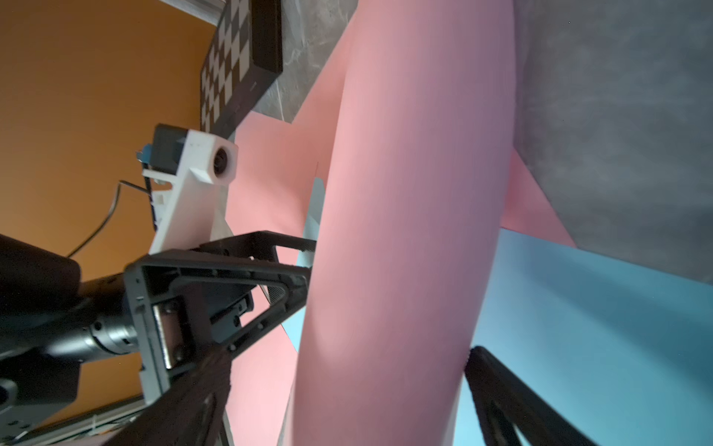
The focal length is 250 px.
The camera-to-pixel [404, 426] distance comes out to 8cm.
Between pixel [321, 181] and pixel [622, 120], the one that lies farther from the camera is pixel [321, 181].
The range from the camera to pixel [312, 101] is 27cm.
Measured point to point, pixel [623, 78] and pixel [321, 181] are 21cm apart.
